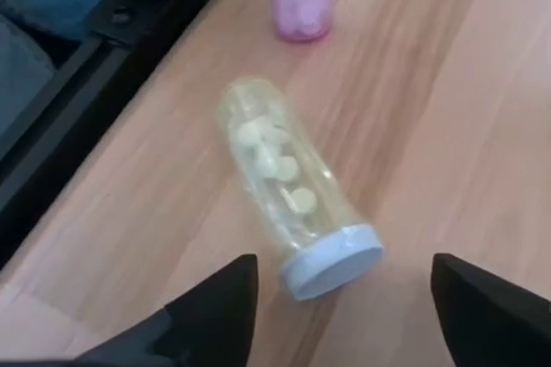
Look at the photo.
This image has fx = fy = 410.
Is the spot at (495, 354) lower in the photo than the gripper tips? Yes.
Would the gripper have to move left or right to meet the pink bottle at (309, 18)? Left.
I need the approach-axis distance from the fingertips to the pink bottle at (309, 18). 6.1 cm.
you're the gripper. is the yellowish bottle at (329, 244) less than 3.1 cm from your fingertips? Yes.
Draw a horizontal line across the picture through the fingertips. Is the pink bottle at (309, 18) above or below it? Above.
